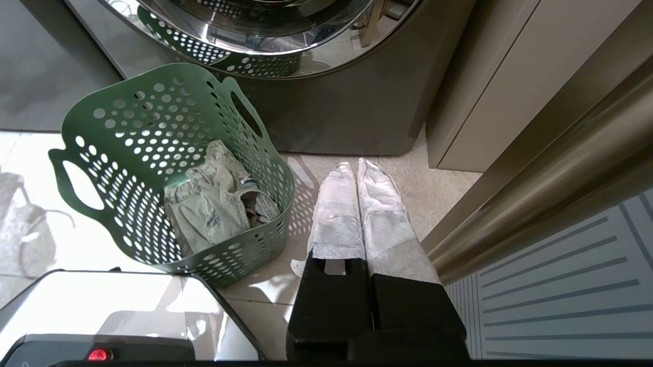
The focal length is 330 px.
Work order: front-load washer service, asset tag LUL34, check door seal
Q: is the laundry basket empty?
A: No, there's some crumpled fabric inside it.
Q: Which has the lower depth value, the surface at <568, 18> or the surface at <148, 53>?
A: surface at <568, 18>
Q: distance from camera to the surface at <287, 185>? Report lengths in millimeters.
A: 595
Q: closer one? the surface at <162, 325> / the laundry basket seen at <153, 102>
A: surface at <162, 325>
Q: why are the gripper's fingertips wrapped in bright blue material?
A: They aren't blue, the wrapping on the fingertips is whitish.
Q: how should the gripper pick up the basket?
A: Grab it by one of the cutout handles at the rim and lift slowly so it doesn't tip.
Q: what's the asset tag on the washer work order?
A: LUL34
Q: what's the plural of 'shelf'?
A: Shelves
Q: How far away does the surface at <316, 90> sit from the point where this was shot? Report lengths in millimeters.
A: 645
